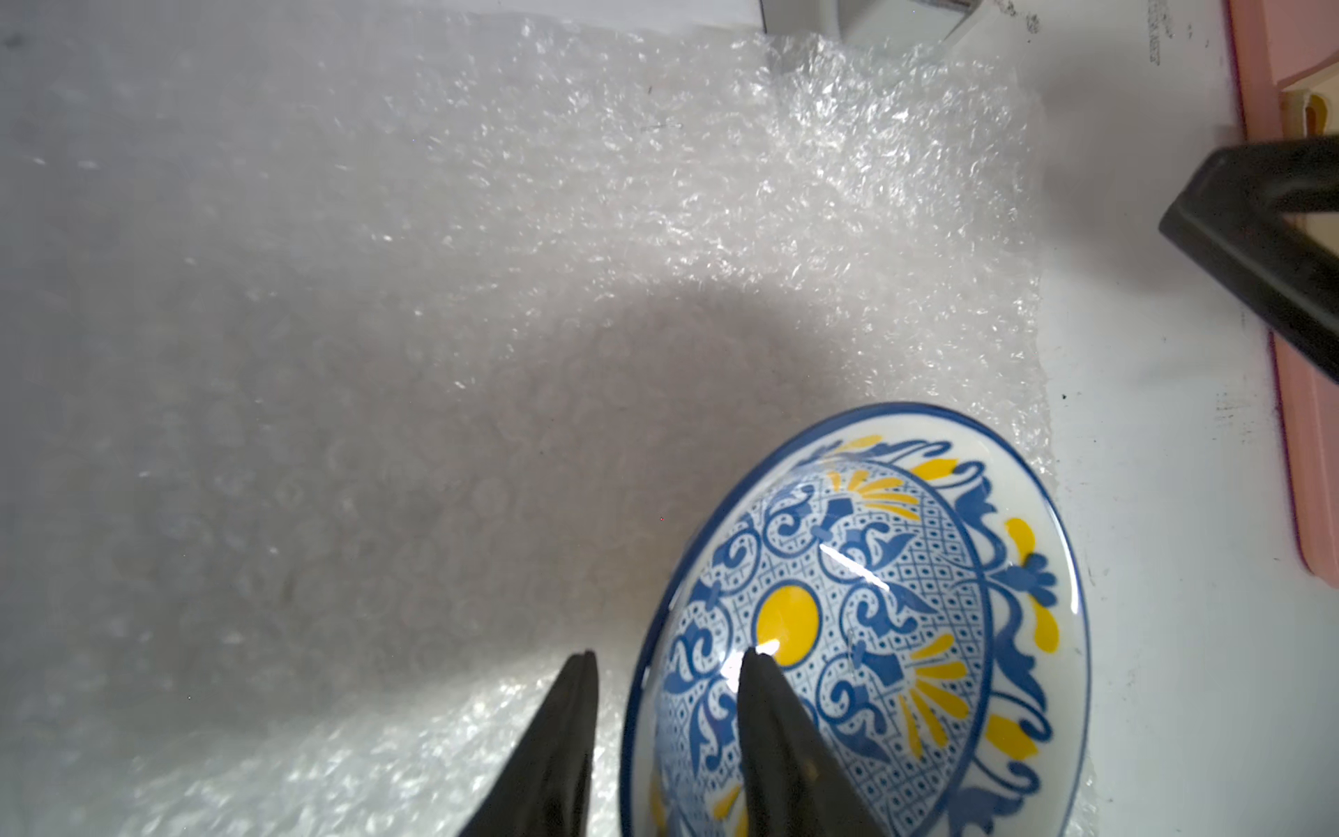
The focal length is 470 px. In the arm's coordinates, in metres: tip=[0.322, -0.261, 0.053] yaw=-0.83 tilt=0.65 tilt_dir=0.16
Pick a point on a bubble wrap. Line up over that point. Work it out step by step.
Bubble wrap: at (439, 283)
Spot straight below the gripper: (613, 611)
Offset right in the image ≈ -0.045 m
Offset up in the image ≈ 0.081 m
Image right, in the arm's axes = (cos(yaw), sin(yaw)) = (cos(-0.83), sin(-0.83)) = (0.675, -0.738)
Image up, in the arm's axes = (-sin(yaw), cos(yaw)) = (0.738, 0.675)
Move = offset right × image right + offset up × image up = -0.045 × (0.675, -0.738) + 0.081 × (0.738, 0.675) = (0.029, 0.088) m
Target = tip + move = (0.322, -0.261) + (0.029, 0.088) = (0.351, -0.173) m
Distance to move = √(0.029² + 0.088²) = 0.093 m
Lined up before moving (within 0.02 m)? 0.093 ≥ 0.02, so no
